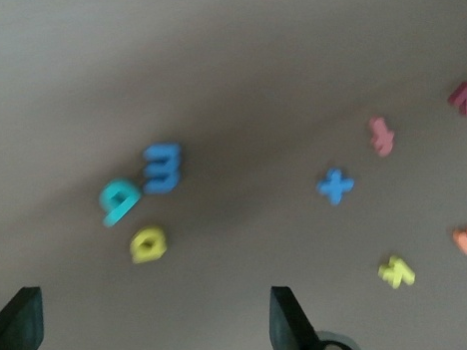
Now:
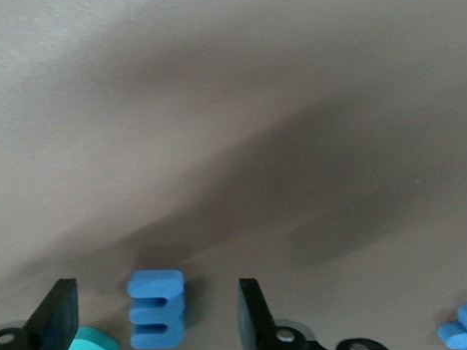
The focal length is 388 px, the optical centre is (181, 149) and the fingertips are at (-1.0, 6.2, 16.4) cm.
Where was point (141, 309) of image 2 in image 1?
[151, 167]
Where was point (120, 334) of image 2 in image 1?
[138, 185]
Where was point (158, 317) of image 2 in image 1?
[162, 172]
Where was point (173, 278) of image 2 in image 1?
[172, 147]
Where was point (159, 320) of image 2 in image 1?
[162, 174]
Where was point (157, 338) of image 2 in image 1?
[161, 185]
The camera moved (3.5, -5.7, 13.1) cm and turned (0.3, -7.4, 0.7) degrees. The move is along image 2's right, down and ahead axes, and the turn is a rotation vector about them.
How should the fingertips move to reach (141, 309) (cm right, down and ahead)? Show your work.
Same point in image 1: (151, 167)
Lens distortion: small
Corrected for the turn = (151, 167) rotated by (-0.3, 7.4, -0.7) degrees = (201, 169)
Disparity in y = 169 − 309 = -140 px
Pixels from centre = 169 − 149 = 20 px
Depth = (focal length × move down − pixels from centre × move ahead) / disparity = (388 × (-5.7) − 20 × 13.1) / (-140) = (-2211.6 − 262) / (-140) = -2473.6 / (-140) = 17.7 cm
Right of the camera = (x − centre x) × depth / focal length = (141 − 181) × 17.7 / 388 = -1.8 cm
Down from the camera = (y − centre y) × depth / focal length = (309 − 149) × 17.7 / 388 = 7.3 cm
From the fingertips = (right, down, depth) − fingertips = (-1.8, 7.3, 17.7) − (-1.0, 6.2, 16.4) = (-0.8, 1.1, 1.3) cm
Between the fingers? maybe
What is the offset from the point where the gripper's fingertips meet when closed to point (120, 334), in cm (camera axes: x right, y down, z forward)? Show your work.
Same point in image 1: (138, 185)
Lens distortion: small
Corrected for the turn = (138, 185) rotated by (-0.3, 7.4, -0.7) degrees = (189, 187)
Disparity in y = 187 − 334 = -147 px
Pixels from centre = 187 − 149 = 38 px
Depth = (focal length × move down − pixels from centre × move ahead) / disparity = (388 × (-5.7) − 38 × 13.1) / (-147) = (-2211.6 − 497.8) / (-147) = -2709.4 / (-147) = 18.4 cm
Right of the camera = (x − centre x) × depth / focal length = (120 − 181) × 18.4 / 388 = -2.9 cm
Down from the camera = (y − centre y) × depth / focal length = (334 − 149) × 18.4 / 388 = 8.8 cm
From the fingertips = (right, down, depth) − fingertips = (-2.9, 8.8, 18.4) − (-1.0, 6.2, 16.4) = (-1.9, 2.6, 2.0) cm
Between the fingers? no
